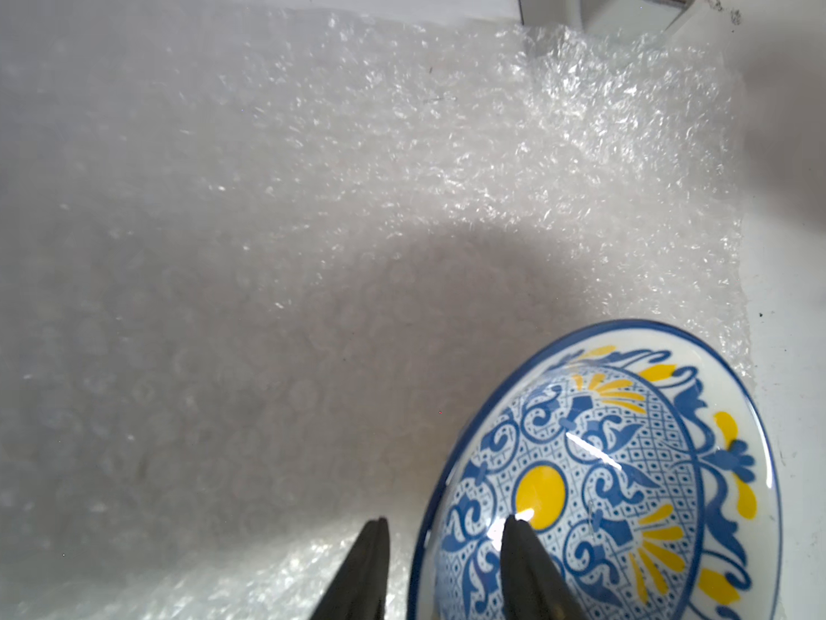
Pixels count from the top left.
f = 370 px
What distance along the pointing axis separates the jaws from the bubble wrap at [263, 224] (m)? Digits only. 0.055
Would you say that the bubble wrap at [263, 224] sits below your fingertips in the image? no
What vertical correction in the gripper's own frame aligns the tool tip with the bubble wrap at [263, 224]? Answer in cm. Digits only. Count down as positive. -6.2
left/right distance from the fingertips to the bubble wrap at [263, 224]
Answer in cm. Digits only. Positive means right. -5.7
